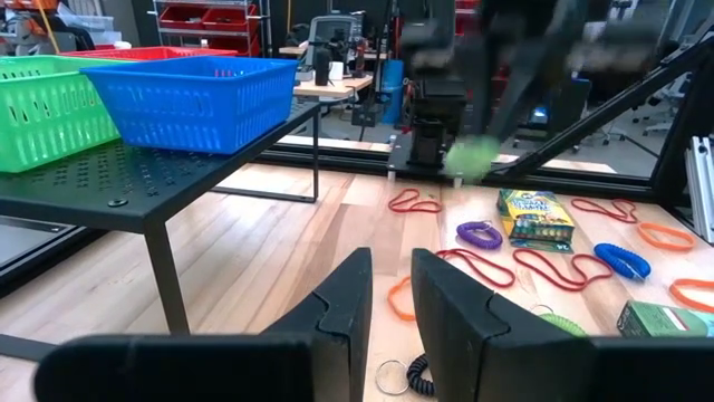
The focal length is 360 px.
Along the horizontal axis of the image, is the blue basket at <192, 104> left or right of the box at <539, 225>?
A: left
B: right
Answer:
A
Pretend the robot grabs the box at <539, 225> and brings it to the green basket at <56, 121>. Does the gripper carry it left or right in the frame?
A: left
B: right
Answer:
A
Toward the box at <539, 225> in the image: is the green basket at <56, 121> moved up or down?
A: up
B: down
Answer:
B
